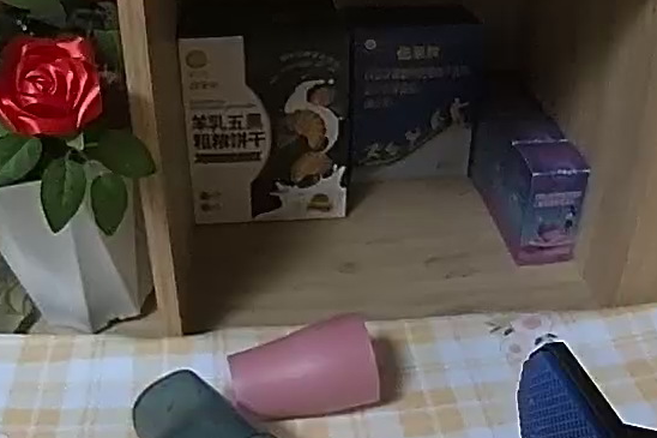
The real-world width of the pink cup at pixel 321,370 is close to 0.065 m.
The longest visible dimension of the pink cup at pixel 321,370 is 0.108 m.
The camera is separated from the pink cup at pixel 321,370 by 0.523 m.
